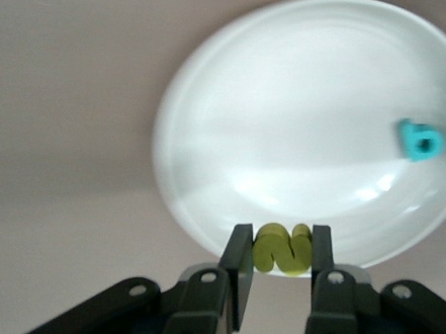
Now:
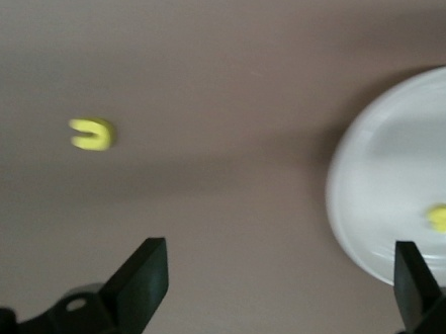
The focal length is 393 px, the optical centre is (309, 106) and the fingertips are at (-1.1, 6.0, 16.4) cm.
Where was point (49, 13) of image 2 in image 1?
out of view
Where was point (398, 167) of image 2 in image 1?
[256, 131]
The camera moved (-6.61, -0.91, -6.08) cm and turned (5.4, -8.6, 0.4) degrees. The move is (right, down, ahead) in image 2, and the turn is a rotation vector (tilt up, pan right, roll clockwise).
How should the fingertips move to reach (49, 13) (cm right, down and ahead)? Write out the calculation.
Same point in image 1: out of view, so can't triangulate
Depth by eye ≈ 27.2 cm
Right of the camera ≈ -18.3 cm
Down from the camera ≈ -6.5 cm
From the fingertips = (right, down, depth) − fingertips = (-18.3, -6.5, 27.2) − (-1.1, 6.0, 16.4) = (-17.2, -12.5, 10.8) cm
Between the fingers? no
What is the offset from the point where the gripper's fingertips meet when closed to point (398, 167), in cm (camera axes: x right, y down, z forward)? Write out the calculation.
Same point in image 1: (256, 131)
Lens distortion: small
With the camera's turn undone = (256, 131) rotated by (-5.4, 8.6, -0.4) degrees = (315, 168)
Parallax in x = 315 − 398 = -83 px
Pixels from centre = 315 − 309 = 6 px
Depth = (focal length × move right − pixels from centre × move ahead) ÷ parallax = (393 × (-6.61) − 6 × (-6.08)) ÷ (-83) = (-2597.73 − (-36.48)) ÷ (-83) = -2561.25 ÷ (-83) = 30.9 cm
Right of the camera = (x − centre x) × depth ÷ focal length = (398 − 309) × 30.9 ÷ 393 = 7.0 cm
Down from the camera = (y − centre y) × depth ÷ focal length = (167 − 106) × 30.9 ÷ 393 = 4.8 cm
From the fingertips = (right, down, depth) − fingertips = (7.0, 4.8, 30.9) − (-1.1, 6.0, 16.4) = (8.1, -1.2, 14.5) cm
Between the fingers? no
